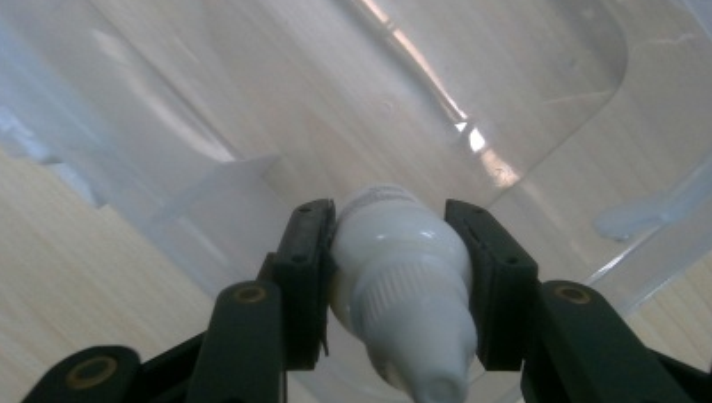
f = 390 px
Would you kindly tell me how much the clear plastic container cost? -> Sorry, the photo can't show its price.
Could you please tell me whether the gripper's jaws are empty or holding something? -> The jaws are holding something between them.
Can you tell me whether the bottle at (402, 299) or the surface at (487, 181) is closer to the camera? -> the bottle at (402, 299)
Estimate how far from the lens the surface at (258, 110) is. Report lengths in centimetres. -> ~19.1 centimetres
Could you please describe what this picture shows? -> A black robotic gripper holds a small white bottle above a clear plastic container on a light wood-grain surface.
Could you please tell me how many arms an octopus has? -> Eight arms.
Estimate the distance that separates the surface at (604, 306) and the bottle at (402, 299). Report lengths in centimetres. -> ~3.5 centimetres
